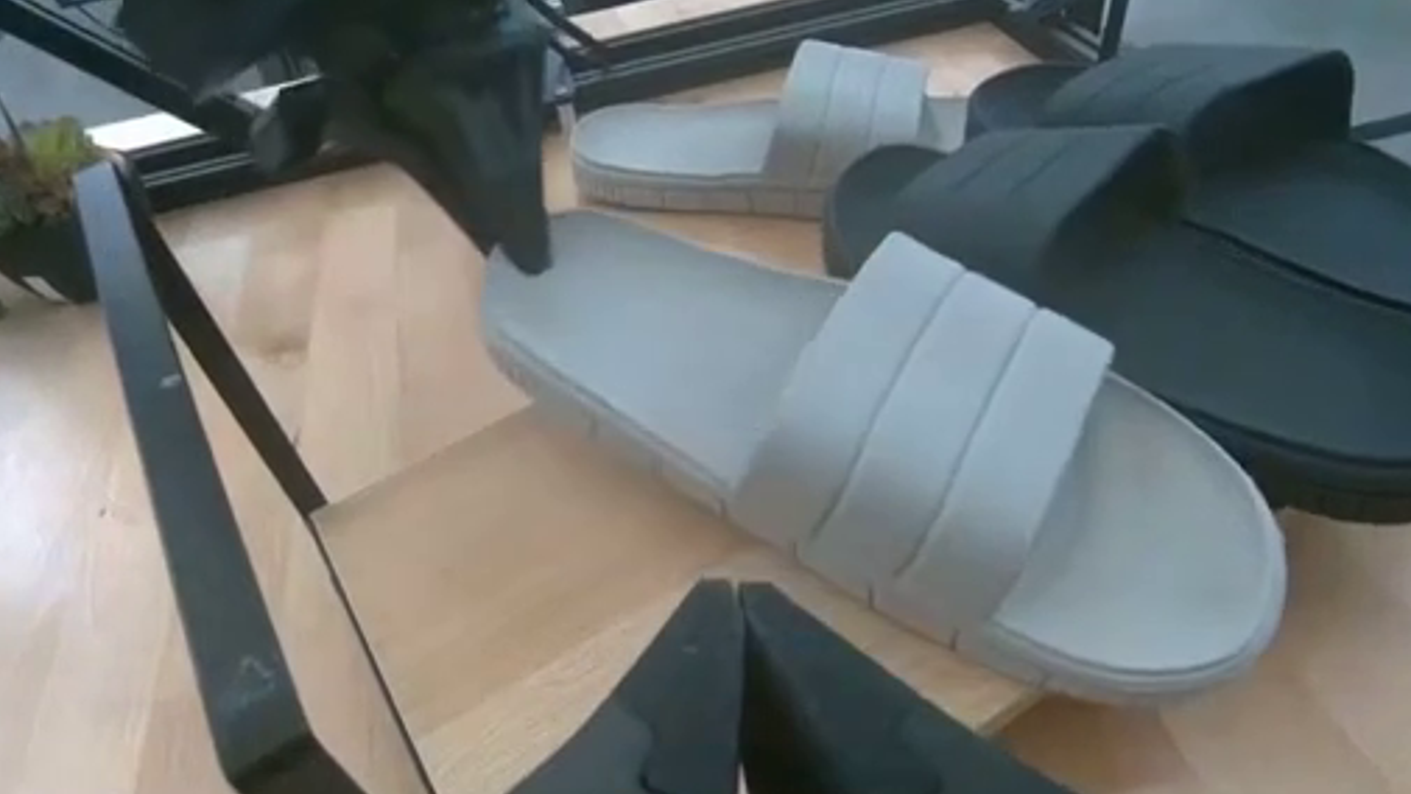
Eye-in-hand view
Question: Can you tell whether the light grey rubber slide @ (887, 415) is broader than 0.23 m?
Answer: no

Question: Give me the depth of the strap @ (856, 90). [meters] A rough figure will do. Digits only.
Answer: 0.47

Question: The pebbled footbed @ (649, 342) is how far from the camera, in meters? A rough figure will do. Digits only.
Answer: 0.30

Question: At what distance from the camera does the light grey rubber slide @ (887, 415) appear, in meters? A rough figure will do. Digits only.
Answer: 0.23

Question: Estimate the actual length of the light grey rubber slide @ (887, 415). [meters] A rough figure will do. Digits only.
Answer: 0.24

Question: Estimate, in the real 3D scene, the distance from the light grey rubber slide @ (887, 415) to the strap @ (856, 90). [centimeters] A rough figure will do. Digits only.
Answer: 30

